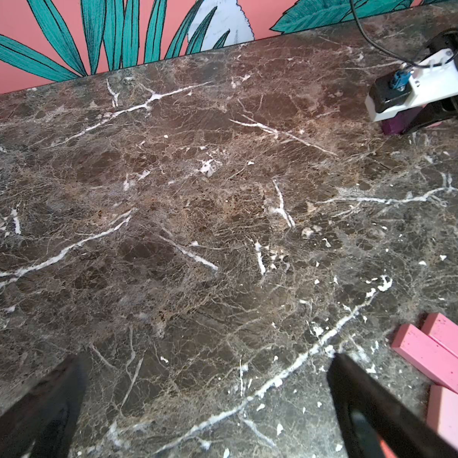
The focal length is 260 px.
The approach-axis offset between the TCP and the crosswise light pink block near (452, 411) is 2.9 in.
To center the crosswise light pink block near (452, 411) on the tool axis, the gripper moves 8.9 in right and 6.5 in down.
